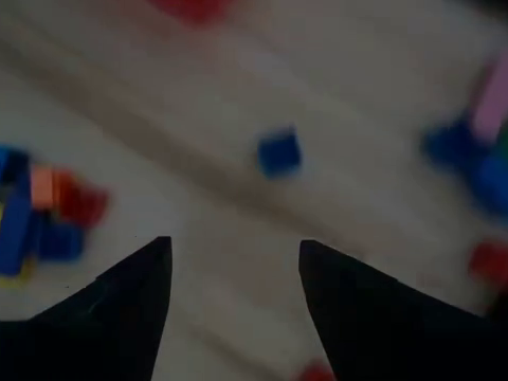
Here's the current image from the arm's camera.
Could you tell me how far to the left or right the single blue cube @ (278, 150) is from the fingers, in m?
0.051 m to the right, roughly.
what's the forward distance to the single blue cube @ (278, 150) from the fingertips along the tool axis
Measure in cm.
19.4 cm more.
